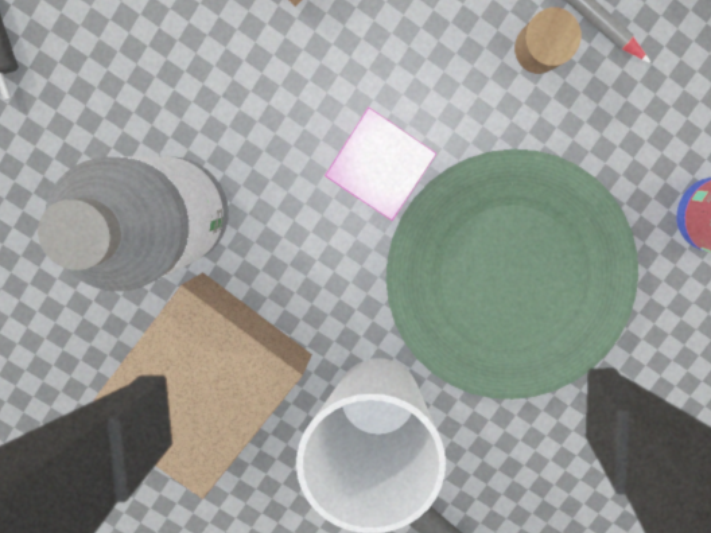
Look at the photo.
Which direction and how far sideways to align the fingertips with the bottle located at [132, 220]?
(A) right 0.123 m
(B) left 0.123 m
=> B
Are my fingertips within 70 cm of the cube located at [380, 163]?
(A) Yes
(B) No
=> A
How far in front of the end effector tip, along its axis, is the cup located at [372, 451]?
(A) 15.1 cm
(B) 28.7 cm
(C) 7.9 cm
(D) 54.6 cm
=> B
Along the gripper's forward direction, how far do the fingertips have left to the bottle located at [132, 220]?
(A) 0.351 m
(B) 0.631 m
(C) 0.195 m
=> C
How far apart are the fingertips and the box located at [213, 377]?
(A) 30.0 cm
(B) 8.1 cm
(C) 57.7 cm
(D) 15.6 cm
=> A
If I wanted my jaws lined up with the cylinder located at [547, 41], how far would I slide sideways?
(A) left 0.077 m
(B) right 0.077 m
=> B
